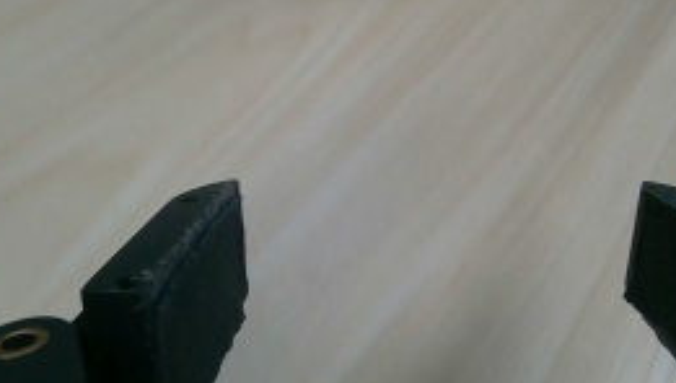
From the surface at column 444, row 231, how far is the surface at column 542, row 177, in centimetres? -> 3.9
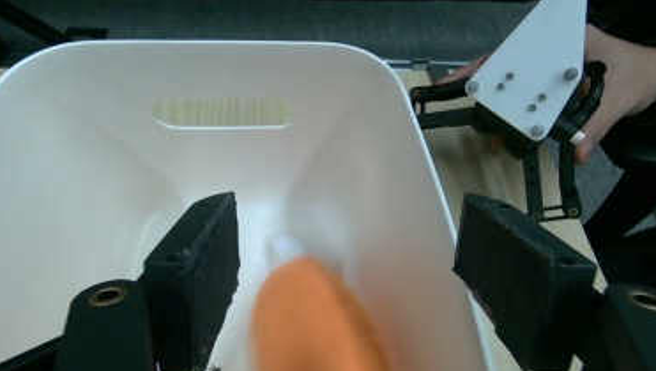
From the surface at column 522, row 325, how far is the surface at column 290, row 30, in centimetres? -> 149.9
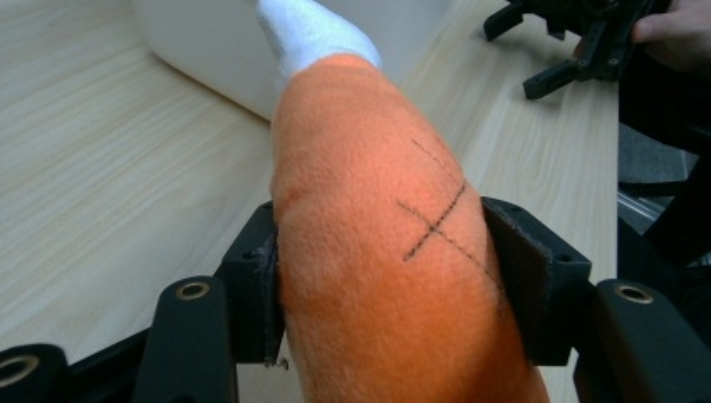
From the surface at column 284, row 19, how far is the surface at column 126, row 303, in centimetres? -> 14.1
